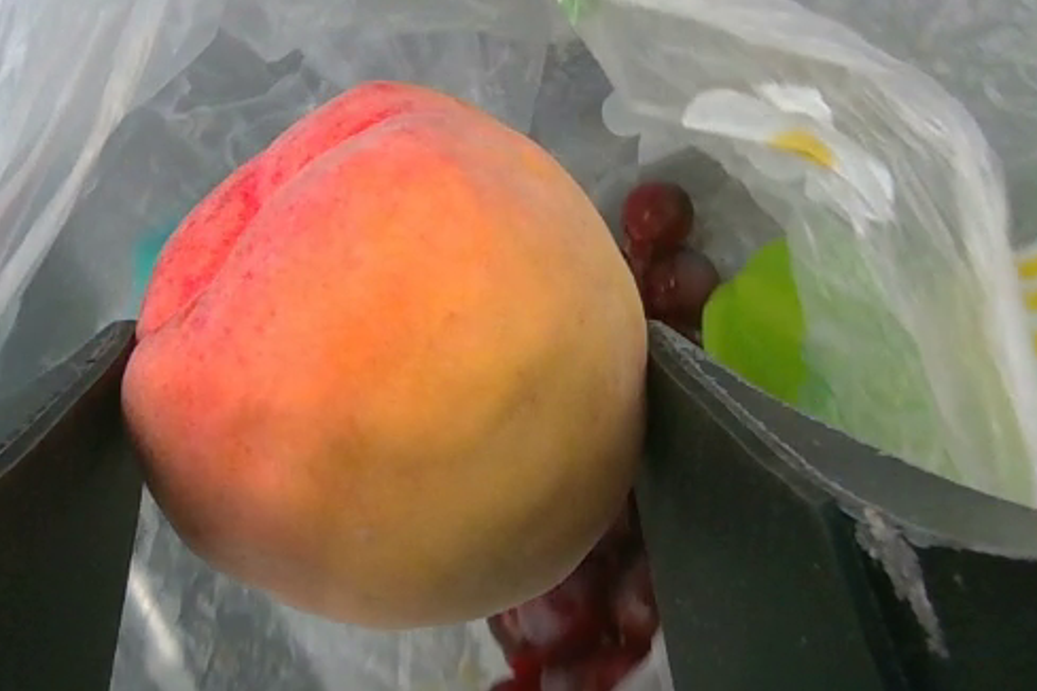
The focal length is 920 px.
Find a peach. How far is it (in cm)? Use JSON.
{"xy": [384, 371], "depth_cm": 10.4}
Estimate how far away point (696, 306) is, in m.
0.24
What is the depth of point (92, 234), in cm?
33.6
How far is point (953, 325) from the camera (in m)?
0.14
